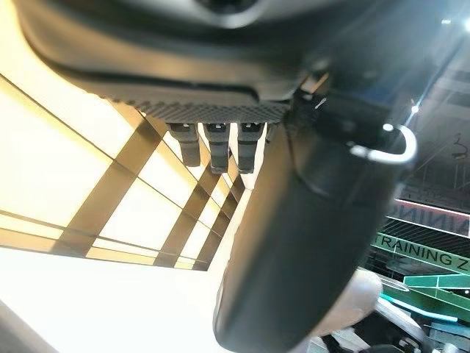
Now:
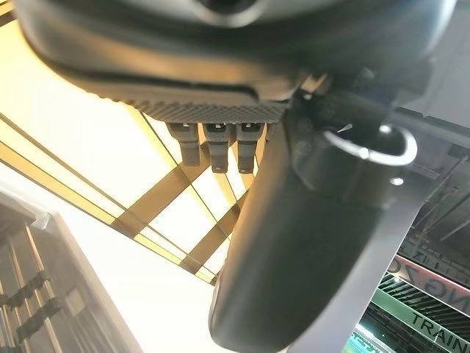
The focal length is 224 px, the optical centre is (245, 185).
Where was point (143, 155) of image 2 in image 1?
[62, 158]
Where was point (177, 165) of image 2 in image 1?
[112, 159]
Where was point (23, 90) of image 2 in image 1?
out of view
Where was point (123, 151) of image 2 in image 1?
[31, 160]
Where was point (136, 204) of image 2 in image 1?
[76, 217]
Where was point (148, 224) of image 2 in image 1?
[101, 235]
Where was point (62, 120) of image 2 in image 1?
out of view
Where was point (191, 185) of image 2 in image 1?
[138, 178]
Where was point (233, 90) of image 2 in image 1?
on the gripper
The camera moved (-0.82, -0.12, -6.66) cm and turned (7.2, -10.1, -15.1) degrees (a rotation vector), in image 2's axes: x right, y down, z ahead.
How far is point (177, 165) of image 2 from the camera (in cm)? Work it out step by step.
Match in image 1: (112, 159)
Lens distortion: small
Without the rotation = (112, 159) rotated by (-7.2, 10.1, 15.1) degrees = (168, 162)
Disparity in x = 168 - 177 = -9 px, too small to triangulate
Estimated depth ≈ 87.8 cm
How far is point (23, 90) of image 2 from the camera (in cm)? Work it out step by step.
Match in image 1: out of view, so can't triangulate
Estimated depth ≈ 46.5 cm
